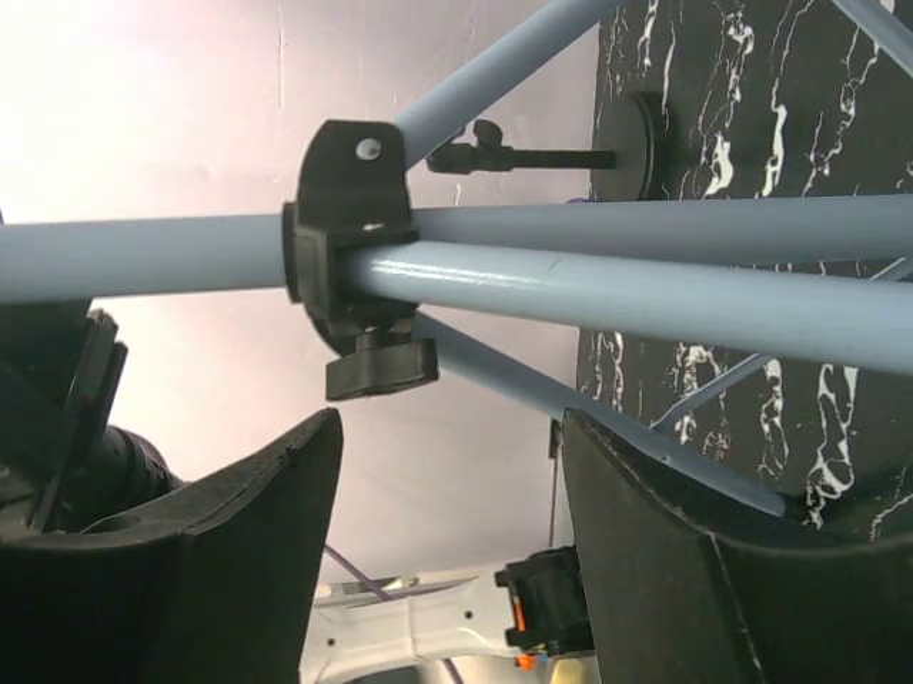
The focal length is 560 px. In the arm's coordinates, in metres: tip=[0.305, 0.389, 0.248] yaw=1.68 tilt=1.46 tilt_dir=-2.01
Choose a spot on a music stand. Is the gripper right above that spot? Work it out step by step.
Music stand: pixel (644, 292)
Going straight down, the gripper lands at: (451, 421)
Offset right in the picture ≈ 0.032 m
Offset up in the picture ≈ 0.042 m
Picture right, in the arm's axes = (cos(yaw), sin(yaw)) = (cos(1.68), sin(1.68)) = (-0.109, 0.994)
Picture up, in the arm's axes = (-sin(yaw), cos(yaw)) = (-0.994, -0.109)
Move = offset right × picture right + offset up × picture up = 0.032 × (-0.109, 0.994) + 0.042 × (-0.994, -0.109) = (-0.045, 0.027) m
Target = tip + move = (0.305, 0.389) + (-0.045, 0.027) = (0.260, 0.416) m
Length of the move = √((-0.045)² + 0.027²) = 0.052 m
Lined up (within 0.02 m)? 0.052 ≥ 0.02, so no
